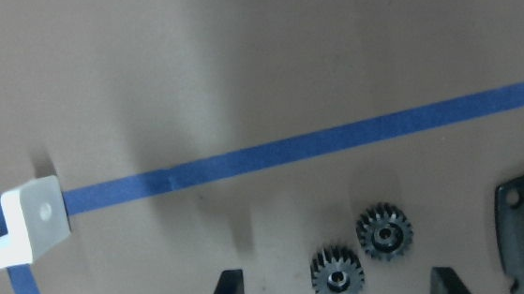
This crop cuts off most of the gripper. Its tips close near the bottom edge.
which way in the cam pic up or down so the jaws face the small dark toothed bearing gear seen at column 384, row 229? Needs to go up.
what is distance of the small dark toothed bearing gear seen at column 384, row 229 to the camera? 17.8 centimeters, roughly.
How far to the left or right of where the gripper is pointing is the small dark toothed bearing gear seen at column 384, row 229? Something like 2.1 centimeters to the right.
